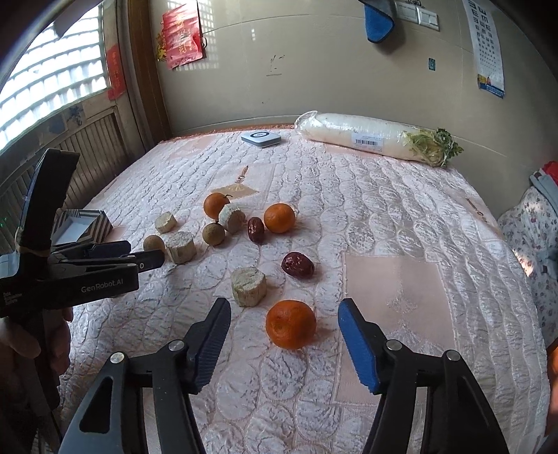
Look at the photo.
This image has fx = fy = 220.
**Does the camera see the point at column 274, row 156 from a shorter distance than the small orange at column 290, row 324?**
No

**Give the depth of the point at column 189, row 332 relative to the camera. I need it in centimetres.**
8.0

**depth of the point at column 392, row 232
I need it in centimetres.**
21.4

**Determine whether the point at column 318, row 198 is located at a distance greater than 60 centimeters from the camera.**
No

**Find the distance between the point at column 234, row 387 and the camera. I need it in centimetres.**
12.3

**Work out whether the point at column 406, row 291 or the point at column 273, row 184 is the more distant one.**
point at column 273, row 184

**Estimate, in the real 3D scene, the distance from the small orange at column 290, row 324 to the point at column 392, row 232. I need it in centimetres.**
15.9

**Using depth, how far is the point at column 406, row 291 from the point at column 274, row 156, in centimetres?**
32.1

